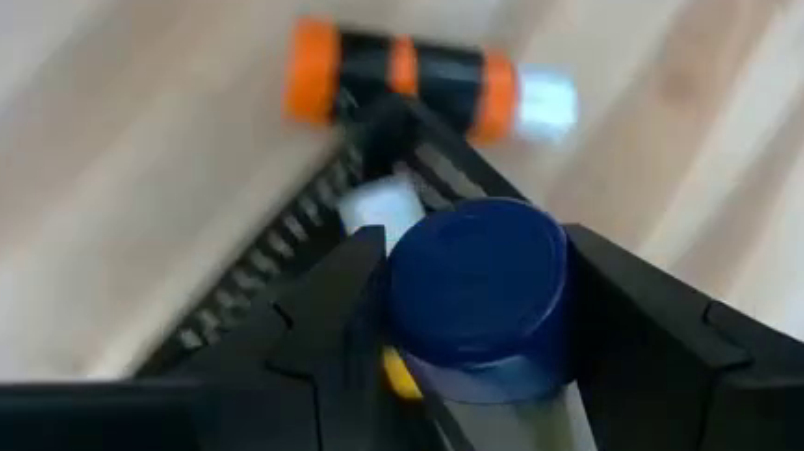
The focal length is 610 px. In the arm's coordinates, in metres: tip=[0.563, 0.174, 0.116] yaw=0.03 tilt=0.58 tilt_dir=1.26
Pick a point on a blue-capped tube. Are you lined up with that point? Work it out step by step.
Blue-capped tube: pixel (472, 286)
Going straight down, the gripper lands at: (484, 261)
Gap right in the image ≈ -0.008 m
Gap up in the image ≈ -0.005 m
Image right, in the arm's axes = (cos(yaw), sin(yaw)) = (cos(0.03), sin(0.03)) = (1.000, 0.030)
Image up, in the arm's axes = (-sin(yaw), cos(yaw)) = (-0.030, 1.000)
Move = gap right · image right + gap up · image up = -0.008 · (1.000, 0.030) + (-0.005) · (-0.030, 1.000) = (-0.008, -0.005) m
Target = tip + move = (0.563, 0.174) + (-0.008, -0.005) = (0.555, 0.169) m
Distance to move = √((-0.008)² + (-0.005)²) = 0.009 m
Lined up (within 0.02 m)? 0.009 < 0.02, so yes
